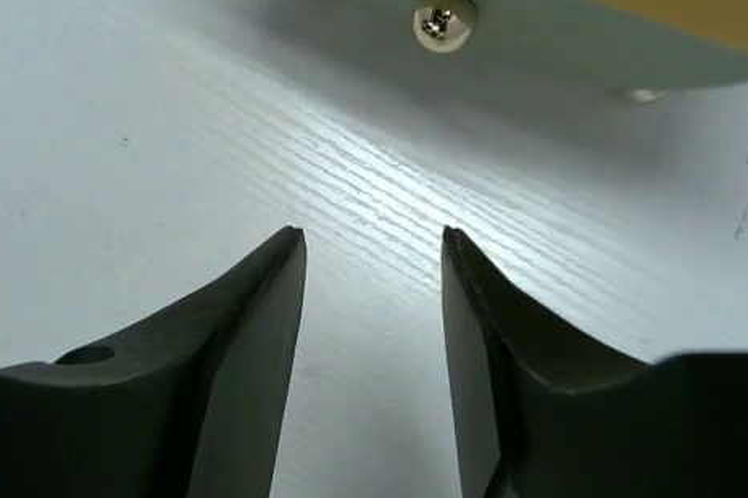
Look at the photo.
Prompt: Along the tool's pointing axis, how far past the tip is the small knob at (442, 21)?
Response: Around 0.09 meters to go.

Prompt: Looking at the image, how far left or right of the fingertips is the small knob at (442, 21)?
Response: About 0.02 meters to the right.

